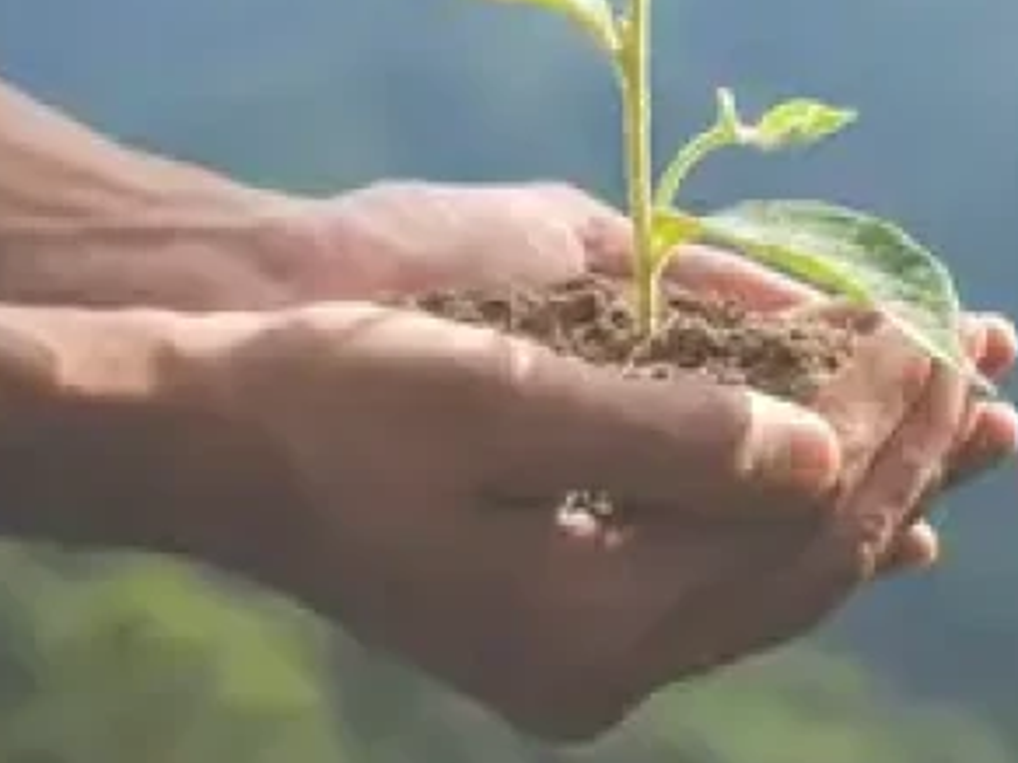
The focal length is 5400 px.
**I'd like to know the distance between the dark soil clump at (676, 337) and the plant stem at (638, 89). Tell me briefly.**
Estimated: 6.7 cm.

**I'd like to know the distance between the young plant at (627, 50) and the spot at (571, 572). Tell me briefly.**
Estimated: 12.4 cm.

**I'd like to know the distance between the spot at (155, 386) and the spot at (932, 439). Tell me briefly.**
Estimated: 16.0 cm.

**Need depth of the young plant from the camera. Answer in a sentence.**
It's 116.2 cm away.

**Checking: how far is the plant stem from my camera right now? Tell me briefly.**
About 115.9 cm from the camera.

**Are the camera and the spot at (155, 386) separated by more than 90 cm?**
Yes

